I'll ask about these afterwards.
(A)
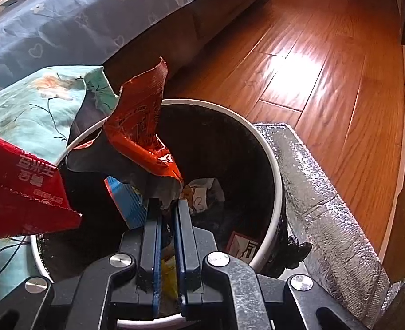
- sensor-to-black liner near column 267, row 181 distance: 19.6 centimeters
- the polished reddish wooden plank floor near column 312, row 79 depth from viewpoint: 92.1 centimeters
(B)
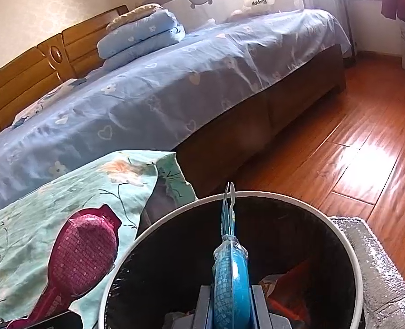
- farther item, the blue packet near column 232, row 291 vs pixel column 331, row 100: pixel column 331, row 100
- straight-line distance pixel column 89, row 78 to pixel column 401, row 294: 222.8 centimeters
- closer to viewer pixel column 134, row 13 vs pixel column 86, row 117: pixel column 86, row 117
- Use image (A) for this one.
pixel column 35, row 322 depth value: 4.9 centimeters
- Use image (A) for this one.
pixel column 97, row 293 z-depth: 6.4 centimeters
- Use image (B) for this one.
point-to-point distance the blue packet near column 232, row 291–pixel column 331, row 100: 155.7 centimeters
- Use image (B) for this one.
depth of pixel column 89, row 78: 198.2 centimeters
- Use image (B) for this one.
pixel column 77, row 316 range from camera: 12.9 centimeters
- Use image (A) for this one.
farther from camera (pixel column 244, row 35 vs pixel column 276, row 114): pixel column 244, row 35
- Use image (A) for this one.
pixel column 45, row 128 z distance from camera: 27.7 centimeters
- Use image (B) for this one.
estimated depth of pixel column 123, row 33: 158.6 centimeters
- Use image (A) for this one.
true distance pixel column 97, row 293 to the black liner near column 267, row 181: 15.3 centimeters
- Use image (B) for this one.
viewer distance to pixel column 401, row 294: 29.4 centimeters
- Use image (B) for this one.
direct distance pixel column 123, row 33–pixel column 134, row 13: 17.2 centimeters
